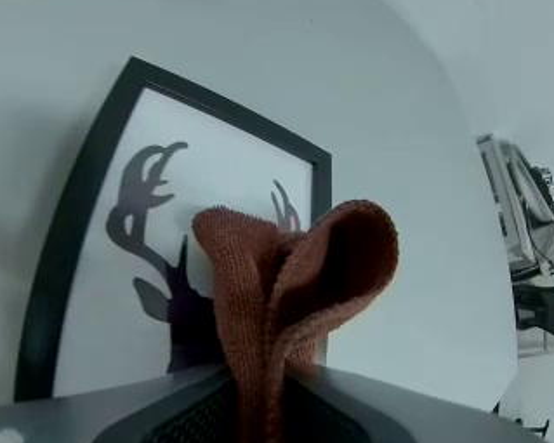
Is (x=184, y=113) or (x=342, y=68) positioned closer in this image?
(x=184, y=113)

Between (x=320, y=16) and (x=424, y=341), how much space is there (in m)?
0.413

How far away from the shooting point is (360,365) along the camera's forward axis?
0.171 m

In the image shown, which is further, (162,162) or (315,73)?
(315,73)

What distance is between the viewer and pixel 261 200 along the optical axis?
0.154 m

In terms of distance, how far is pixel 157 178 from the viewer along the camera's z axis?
12.1 centimetres

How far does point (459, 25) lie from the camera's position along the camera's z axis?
0.623m

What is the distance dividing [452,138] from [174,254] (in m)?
0.602

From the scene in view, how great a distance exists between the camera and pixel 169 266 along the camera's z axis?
0.114 meters

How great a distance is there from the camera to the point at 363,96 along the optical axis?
290mm

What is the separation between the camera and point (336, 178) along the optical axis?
0.689ft

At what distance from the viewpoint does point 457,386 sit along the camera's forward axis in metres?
0.258

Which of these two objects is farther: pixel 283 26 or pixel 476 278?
pixel 476 278

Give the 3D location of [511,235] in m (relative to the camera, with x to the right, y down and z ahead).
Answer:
(1.034, 0.050, 0.938)

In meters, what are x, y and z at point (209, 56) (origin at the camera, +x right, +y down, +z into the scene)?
(-0.049, -0.121, 0.172)

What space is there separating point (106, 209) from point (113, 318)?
4.8 centimetres

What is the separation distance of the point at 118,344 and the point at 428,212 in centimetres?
33.8
